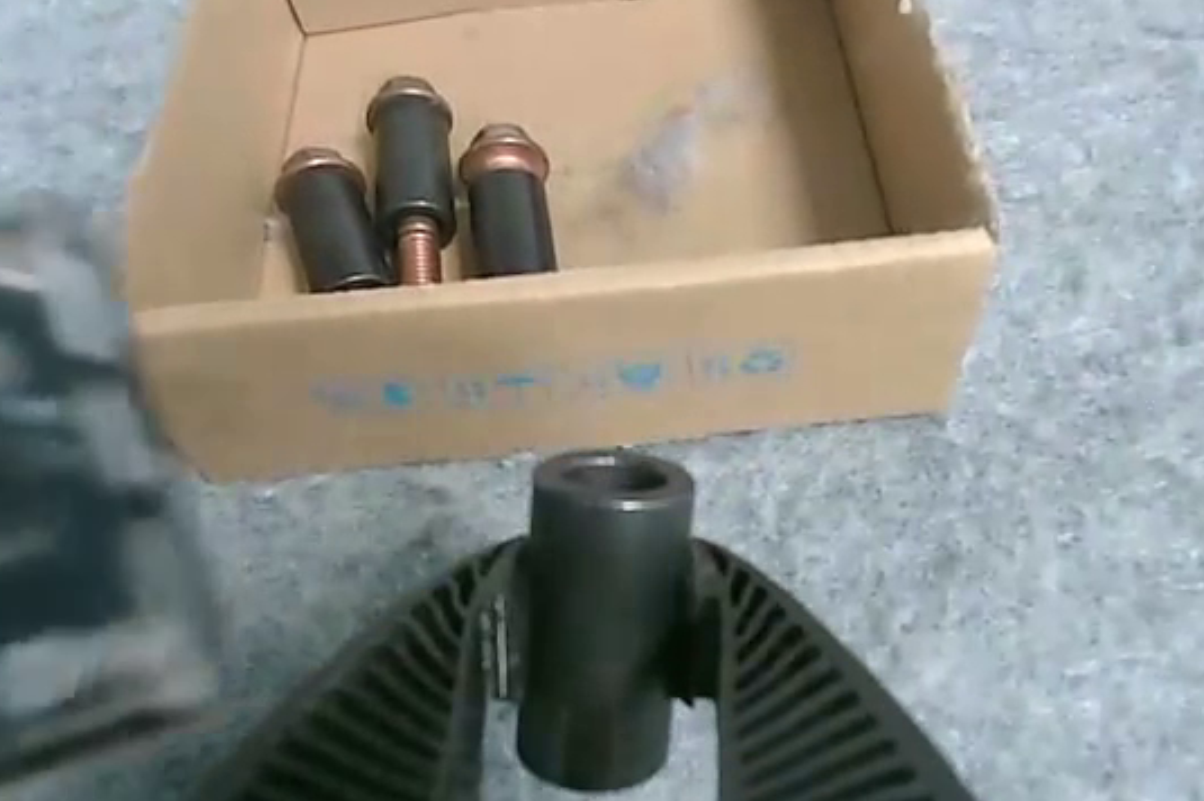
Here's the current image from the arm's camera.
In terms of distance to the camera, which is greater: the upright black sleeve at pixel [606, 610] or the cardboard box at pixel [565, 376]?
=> The cardboard box, I'd say.
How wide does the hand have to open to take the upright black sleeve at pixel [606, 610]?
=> 2.2 cm, roughly.
